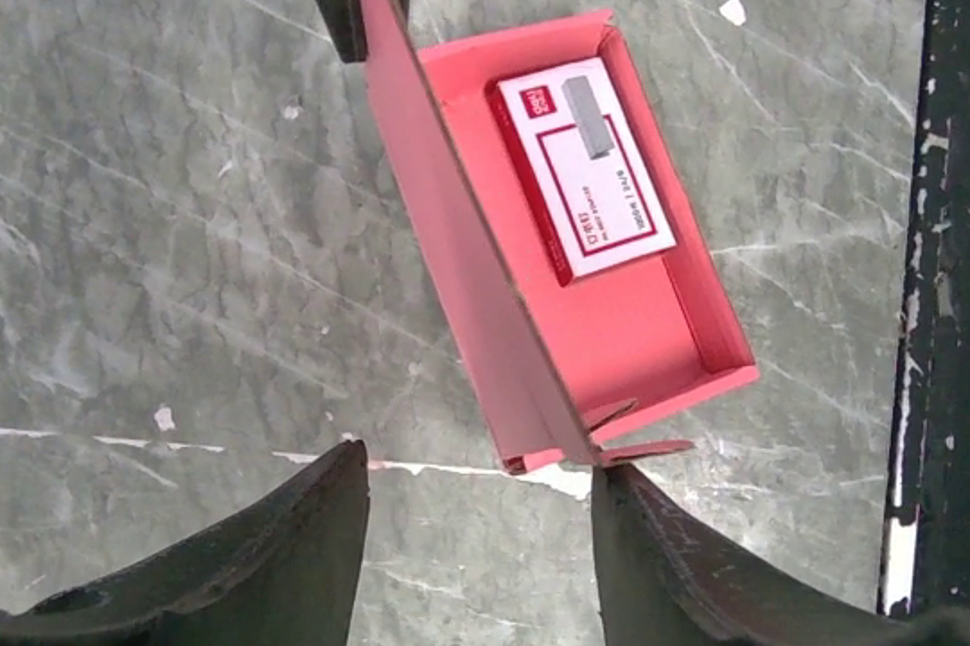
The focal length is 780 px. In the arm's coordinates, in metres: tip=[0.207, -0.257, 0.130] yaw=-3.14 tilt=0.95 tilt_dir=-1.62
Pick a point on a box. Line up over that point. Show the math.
Box: at (604, 225)
Where the gripper would land: (468, 443)
Offset right in the picture ≈ 0.042 m
Offset up in the picture ≈ 0.072 m
Picture right, in the arm's axes = (cos(yaw), sin(yaw)) = (cos(-3.14), sin(-3.14)) = (-1.000, -0.002)
Picture up, in the arm's axes = (-sin(yaw), cos(yaw)) = (0.002, -1.000)
Move = offset right × picture right + offset up × picture up = 0.042 × (-1.000, -0.002) + 0.072 × (0.002, -1.000) = (-0.042, -0.072) m
Goal = tip + move = (0.207, -0.257) + (-0.042, -0.072) = (0.165, -0.329) m
Distance to move = √((-0.042)² + (-0.072)²) = 0.083 m
Lined up to begin with (within 0.02 m)? 0.083 ≥ 0.02, so no
